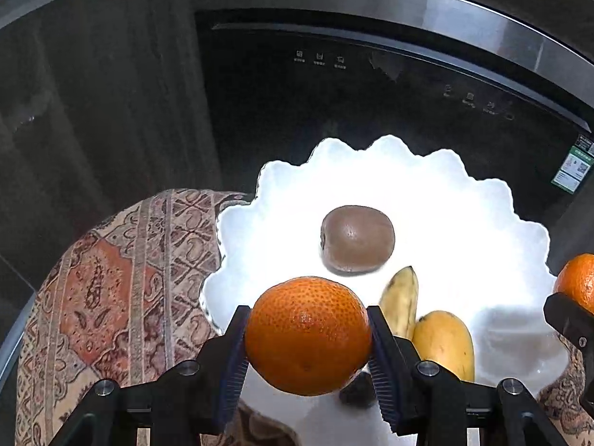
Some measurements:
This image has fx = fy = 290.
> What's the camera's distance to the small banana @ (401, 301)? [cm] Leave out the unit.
20.6
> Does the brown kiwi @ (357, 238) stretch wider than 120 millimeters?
nope
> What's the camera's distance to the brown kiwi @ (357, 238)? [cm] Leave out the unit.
22.1
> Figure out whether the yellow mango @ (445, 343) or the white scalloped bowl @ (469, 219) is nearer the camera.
yellow mango
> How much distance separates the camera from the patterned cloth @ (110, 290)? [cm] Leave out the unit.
23.8
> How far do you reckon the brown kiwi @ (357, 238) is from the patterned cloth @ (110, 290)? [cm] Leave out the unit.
23.6
